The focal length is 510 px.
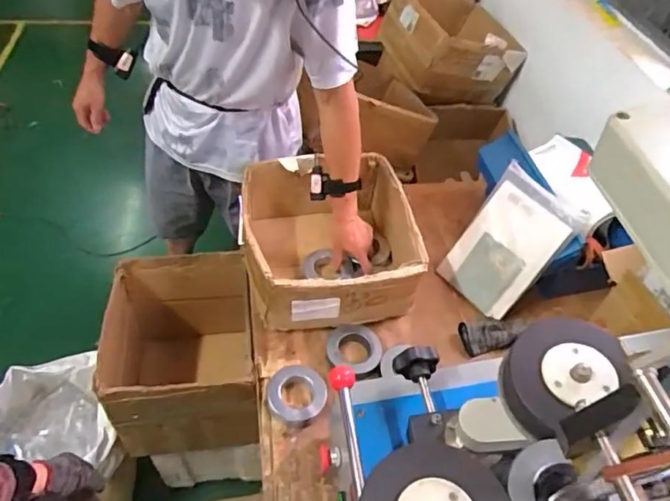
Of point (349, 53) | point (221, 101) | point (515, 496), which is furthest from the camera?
point (221, 101)

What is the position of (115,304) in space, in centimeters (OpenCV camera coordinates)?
(-46.4, 11.3, 106.4)

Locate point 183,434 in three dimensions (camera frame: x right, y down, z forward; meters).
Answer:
(-0.323, 0.393, 1.078)

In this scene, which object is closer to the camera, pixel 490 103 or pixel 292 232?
pixel 292 232

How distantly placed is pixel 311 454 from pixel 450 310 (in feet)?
1.42

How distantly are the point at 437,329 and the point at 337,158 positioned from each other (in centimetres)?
41.8

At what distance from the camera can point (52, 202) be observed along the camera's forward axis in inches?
82.62

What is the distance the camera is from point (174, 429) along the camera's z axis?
105.3 centimetres

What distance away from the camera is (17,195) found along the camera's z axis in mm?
2087

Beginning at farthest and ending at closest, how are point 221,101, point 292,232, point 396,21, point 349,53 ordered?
point 396,21 > point 292,232 > point 221,101 > point 349,53

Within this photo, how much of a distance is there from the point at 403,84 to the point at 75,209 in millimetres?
1448

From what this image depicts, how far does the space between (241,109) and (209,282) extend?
40.8cm

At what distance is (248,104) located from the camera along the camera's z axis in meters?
1.00

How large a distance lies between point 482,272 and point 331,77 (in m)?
0.51

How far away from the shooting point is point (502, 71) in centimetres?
146.9

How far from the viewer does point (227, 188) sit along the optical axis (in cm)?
131.3

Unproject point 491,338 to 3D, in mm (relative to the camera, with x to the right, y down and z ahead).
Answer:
(314, 176, 1021)

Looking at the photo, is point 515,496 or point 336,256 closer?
point 515,496

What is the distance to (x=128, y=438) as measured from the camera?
1071mm

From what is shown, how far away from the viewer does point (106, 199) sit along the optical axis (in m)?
2.13

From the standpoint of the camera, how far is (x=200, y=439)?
1.10m

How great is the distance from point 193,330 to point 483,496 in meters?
1.00
